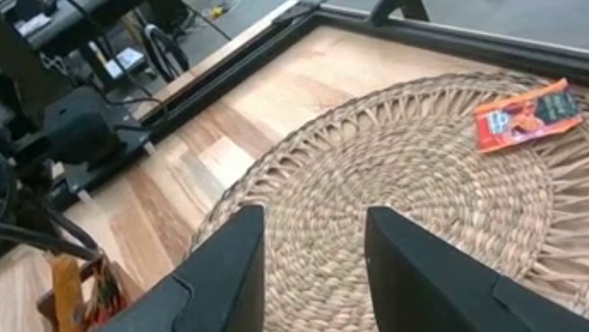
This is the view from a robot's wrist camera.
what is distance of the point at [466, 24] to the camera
256.8 cm
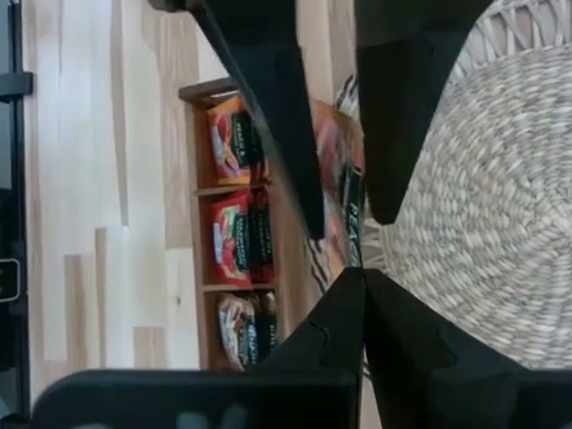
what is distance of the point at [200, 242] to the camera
34.7 cm
